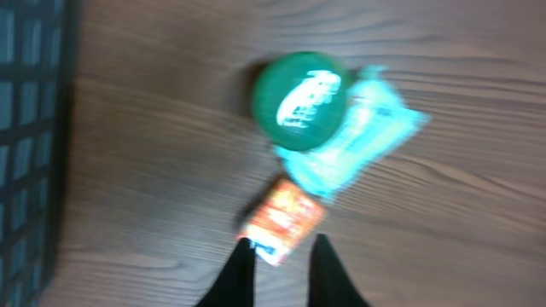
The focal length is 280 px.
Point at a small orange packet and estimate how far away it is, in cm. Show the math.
Pixel: (288, 213)
Edge pixels: (260, 204), (301, 240)
Size in pixels = sqrt((301 - 260)**2 + (240 - 204)**2) = 55 px
Physical size ~ 5.3 cm
Distance from the camera = focal length * physical size / size in pixels = 280 * 5.3 / 55 = 27.0 cm
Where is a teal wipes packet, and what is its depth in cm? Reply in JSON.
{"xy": [380, 124], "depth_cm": 24.5}
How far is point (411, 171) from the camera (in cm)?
29.1
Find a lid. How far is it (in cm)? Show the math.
Pixel: (304, 82)
Edge pixels: (287, 149), (311, 52)
Size in pixels = sqrt((311 - 287)**2 + (149 - 52)**2) = 100 px
Physical size ~ 6.3 cm
Distance from the camera = focal length * physical size / size in pixels = 280 * 6.3 / 100 = 17.6 cm
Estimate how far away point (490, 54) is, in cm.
27.2
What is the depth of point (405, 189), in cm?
29.5
